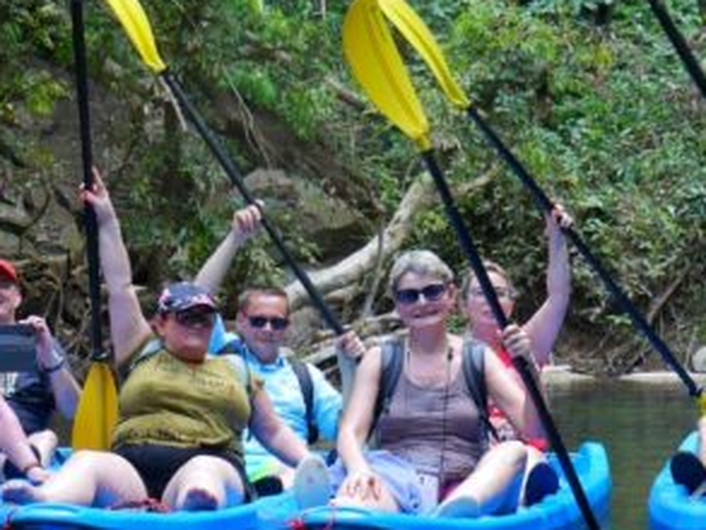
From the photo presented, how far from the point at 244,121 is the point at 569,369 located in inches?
159

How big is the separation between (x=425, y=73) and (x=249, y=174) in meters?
1.68

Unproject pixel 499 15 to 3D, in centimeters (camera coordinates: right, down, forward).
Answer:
(98, -166, 1554)

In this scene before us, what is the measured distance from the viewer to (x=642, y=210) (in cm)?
1613

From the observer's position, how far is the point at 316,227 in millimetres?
15842

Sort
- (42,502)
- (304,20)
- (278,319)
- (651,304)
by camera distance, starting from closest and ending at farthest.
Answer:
(42,502) < (278,319) < (304,20) < (651,304)

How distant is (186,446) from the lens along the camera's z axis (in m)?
6.12

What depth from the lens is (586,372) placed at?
16756 millimetres

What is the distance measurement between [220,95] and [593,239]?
3.19 metres

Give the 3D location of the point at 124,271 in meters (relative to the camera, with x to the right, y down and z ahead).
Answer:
(-0.61, 0.02, 6.33)

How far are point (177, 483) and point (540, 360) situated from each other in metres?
1.27

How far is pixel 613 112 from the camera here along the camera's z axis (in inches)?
658

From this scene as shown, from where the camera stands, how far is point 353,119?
15.3 metres

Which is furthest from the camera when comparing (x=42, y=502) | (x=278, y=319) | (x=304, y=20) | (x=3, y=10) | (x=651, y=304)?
(x=651, y=304)

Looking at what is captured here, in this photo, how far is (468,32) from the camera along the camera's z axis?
15.4 metres

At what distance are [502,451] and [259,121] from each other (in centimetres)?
1038

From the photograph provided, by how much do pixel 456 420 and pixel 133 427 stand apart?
863 millimetres

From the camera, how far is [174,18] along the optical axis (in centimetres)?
1225

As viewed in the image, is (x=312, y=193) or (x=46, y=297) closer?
(x=46, y=297)

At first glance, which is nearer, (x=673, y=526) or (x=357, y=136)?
(x=673, y=526)

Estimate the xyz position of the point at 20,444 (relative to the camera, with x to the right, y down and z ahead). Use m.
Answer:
(-0.87, 0.47, 6.21)

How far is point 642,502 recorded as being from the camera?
303 inches

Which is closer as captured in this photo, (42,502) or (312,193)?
(42,502)
